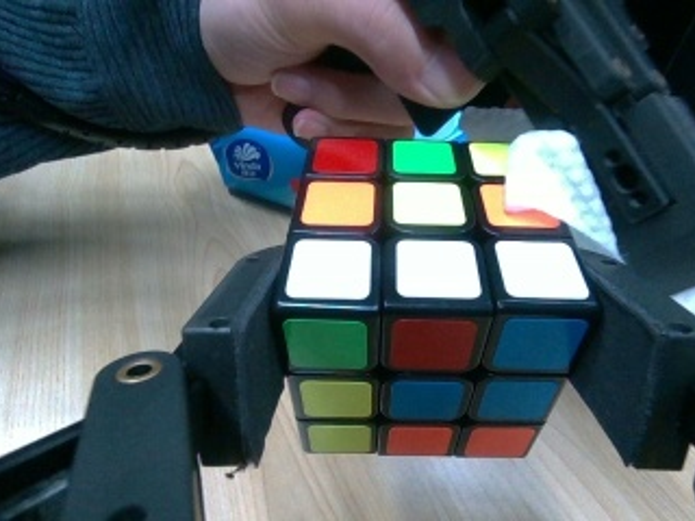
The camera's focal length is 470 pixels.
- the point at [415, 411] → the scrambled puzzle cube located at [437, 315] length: 28mm
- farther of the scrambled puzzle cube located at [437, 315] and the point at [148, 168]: The point at [148, 168]
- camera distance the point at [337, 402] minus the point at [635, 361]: 26mm
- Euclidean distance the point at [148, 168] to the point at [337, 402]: 311mm
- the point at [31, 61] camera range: 167mm
